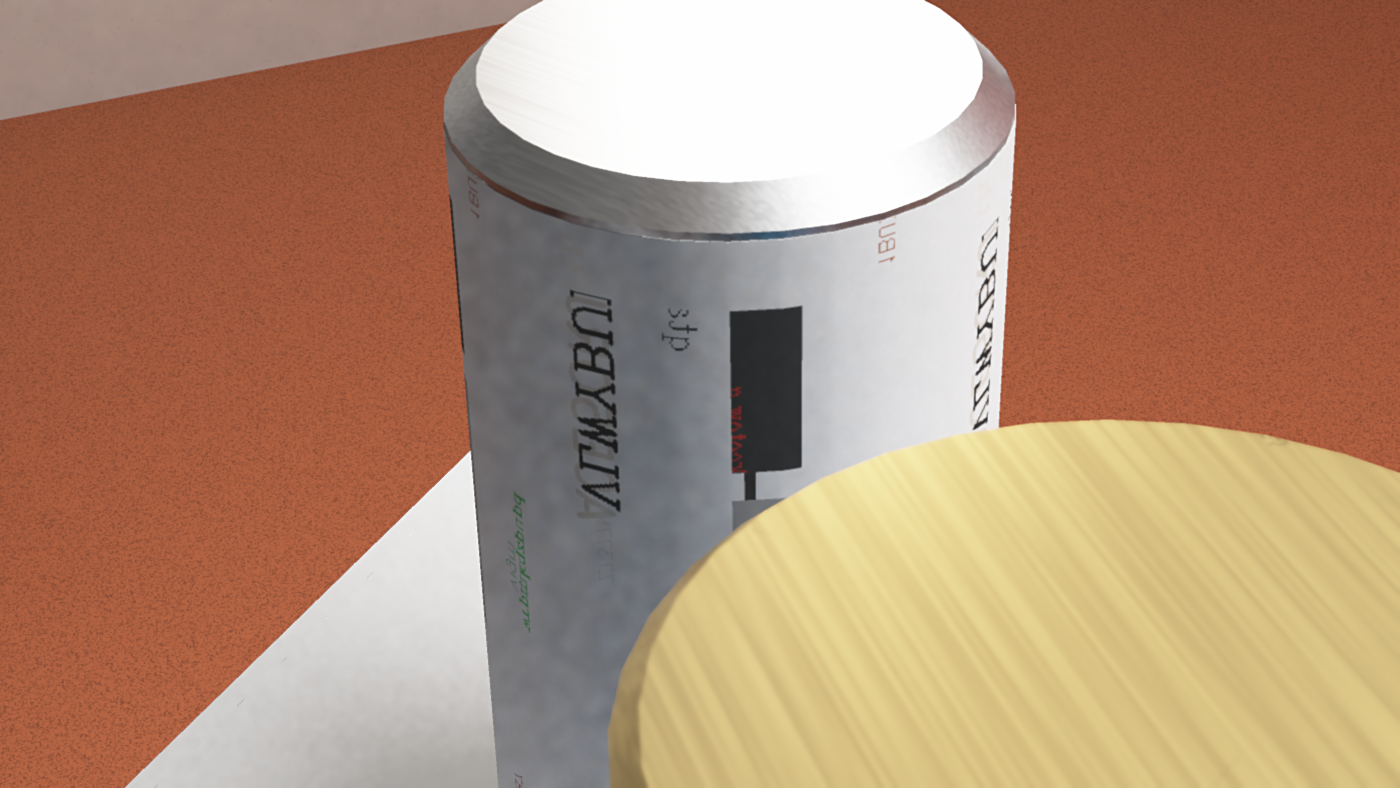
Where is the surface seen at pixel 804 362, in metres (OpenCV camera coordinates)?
(0.011, -0.003, 0.267)

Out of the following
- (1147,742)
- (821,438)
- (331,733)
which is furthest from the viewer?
(331,733)

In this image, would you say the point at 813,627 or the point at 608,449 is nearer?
the point at 813,627

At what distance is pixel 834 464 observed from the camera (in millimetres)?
275

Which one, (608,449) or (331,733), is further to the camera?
(331,733)

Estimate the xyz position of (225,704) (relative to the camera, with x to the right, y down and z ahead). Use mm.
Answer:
(-73, 48, 378)

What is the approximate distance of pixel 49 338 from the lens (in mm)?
2938

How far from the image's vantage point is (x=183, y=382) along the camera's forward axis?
2850 millimetres

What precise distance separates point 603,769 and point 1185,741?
16.0 centimetres

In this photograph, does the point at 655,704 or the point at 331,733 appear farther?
the point at 331,733

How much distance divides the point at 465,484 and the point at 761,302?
0.568 ft

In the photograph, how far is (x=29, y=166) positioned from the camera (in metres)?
3.31

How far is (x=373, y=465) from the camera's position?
269.9 cm

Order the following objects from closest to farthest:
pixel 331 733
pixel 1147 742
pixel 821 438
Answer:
pixel 1147 742
pixel 821 438
pixel 331 733

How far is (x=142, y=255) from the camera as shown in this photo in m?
3.10

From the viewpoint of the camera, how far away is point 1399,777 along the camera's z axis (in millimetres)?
147

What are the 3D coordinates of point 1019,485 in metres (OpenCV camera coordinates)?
(0.023, 0.006, 0.173)

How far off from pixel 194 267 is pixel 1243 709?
3.00 metres

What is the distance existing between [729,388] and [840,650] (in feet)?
0.36

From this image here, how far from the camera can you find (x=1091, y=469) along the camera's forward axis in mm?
175

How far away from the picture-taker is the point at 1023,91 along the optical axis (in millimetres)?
3452

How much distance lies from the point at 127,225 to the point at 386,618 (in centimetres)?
287.1

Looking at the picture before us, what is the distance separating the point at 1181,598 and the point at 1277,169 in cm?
318.0
